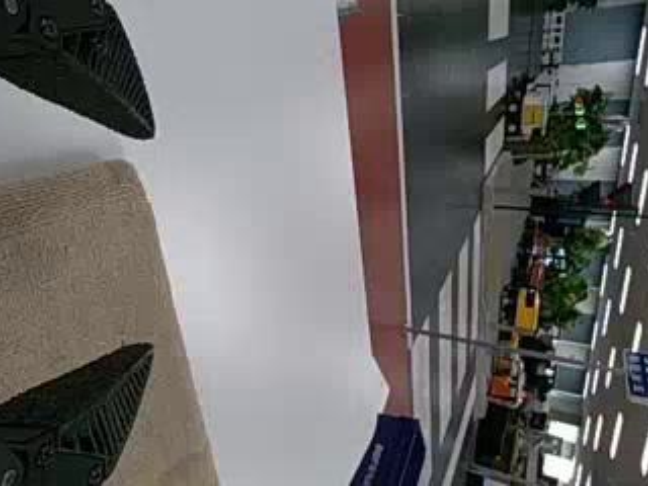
Q1. Depth of the spot at pixel 432,185 from the viewer, in centimeters?
A1. About 402.6 centimeters.

Q2. 400 centimeters — is the spot at pixel 634,82 closer than that to the camera?
A2. Nope.

Q3. If I'm looking through this camera, how far away is the spot at pixel 217,144, in centimeters?
A3. About 33.8 centimeters.

Q4. i need the depth for the spot at pixel 106,201
Use centimeters.
A4. About 23.7 centimeters.

Q5. Which has the lower depth value, the spot at pixel 47,359 or the spot at pixel 286,460?
A5. The spot at pixel 47,359.

Q6. The spot at pixel 565,177 is how far from the camera, in centimeters?
A6. About 881.2 centimeters.

Q7. Tell me the distance between the spot at pixel 432,185 and the spot at pixel 106,201. Use centimeters.
A7. About 398.2 centimeters.

